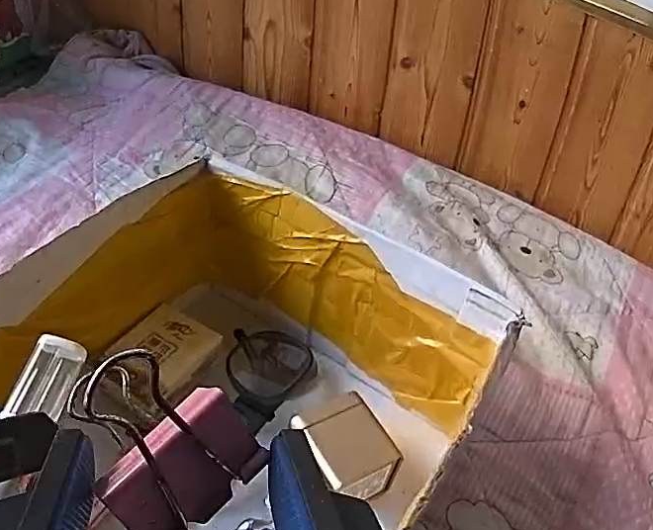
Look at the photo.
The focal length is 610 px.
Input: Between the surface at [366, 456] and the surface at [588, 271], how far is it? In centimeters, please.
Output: Somewhere around 32.9 centimeters.
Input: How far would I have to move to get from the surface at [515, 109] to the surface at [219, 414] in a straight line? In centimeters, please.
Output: About 51.7 centimeters, straight-line.
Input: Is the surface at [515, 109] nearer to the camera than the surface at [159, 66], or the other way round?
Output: The surface at [515, 109], it seems.
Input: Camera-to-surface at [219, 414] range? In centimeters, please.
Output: 12.4 centimeters, roughly.
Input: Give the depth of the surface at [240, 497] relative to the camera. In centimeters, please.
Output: It's about 33.5 centimeters away.
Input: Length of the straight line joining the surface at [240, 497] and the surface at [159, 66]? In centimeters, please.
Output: Looks like 56.8 centimeters.
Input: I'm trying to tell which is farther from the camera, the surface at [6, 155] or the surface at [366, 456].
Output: The surface at [6, 155] is deeper.
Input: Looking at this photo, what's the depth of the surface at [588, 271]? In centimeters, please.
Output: Estimated at 53.8 centimeters.
